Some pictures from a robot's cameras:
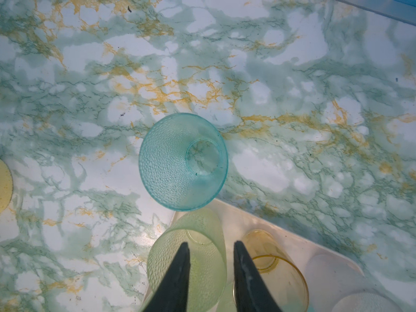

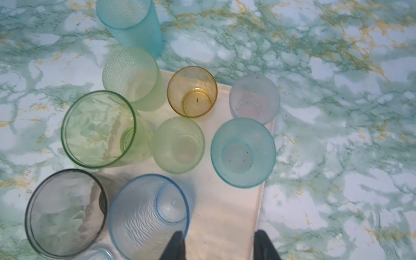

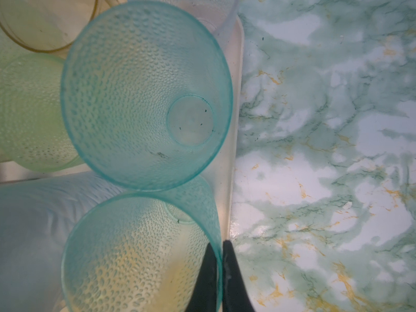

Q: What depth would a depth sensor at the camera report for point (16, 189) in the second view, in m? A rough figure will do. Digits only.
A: 0.40
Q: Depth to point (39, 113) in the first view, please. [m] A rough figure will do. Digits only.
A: 0.30
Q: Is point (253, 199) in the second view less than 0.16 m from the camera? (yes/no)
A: no
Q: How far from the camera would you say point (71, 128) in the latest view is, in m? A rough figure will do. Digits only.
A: 0.08
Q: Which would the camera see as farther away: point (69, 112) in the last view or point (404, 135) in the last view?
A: point (404, 135) in the last view
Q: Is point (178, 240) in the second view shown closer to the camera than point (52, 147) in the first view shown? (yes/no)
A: yes
